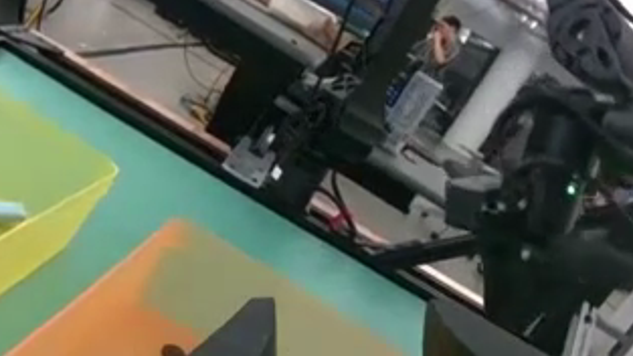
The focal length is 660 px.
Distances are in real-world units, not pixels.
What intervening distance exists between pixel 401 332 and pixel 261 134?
0.991 ft

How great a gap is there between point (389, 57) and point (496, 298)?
29.2 centimetres

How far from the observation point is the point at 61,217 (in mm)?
397

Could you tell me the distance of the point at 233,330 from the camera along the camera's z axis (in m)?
0.09

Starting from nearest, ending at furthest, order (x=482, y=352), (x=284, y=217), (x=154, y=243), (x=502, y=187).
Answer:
(x=482, y=352) < (x=154, y=243) < (x=502, y=187) < (x=284, y=217)

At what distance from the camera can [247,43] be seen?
3.262 ft

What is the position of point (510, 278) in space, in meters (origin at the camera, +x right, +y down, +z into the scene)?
(0.167, 0.087, 0.567)

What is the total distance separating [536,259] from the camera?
0.55 metres

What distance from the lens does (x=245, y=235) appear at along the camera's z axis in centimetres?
69.5

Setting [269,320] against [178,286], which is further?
[178,286]

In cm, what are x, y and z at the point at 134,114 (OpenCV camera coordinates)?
(-22.7, -7.8, 81.5)

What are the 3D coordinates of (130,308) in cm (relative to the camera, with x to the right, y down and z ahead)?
(-12.4, 8.7, 42.8)

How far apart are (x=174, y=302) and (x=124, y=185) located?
21.7 centimetres

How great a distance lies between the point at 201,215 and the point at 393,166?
0.45 m

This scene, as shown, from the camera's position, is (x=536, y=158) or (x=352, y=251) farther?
(x=352, y=251)

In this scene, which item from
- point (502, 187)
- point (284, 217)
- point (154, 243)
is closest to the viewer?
point (154, 243)

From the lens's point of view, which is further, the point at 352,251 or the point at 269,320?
the point at 352,251

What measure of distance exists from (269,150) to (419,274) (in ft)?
0.83

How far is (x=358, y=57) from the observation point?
740 mm

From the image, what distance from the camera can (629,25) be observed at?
523 millimetres

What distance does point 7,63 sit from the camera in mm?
735

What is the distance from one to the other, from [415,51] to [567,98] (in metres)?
0.25

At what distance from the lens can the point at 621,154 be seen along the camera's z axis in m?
0.52
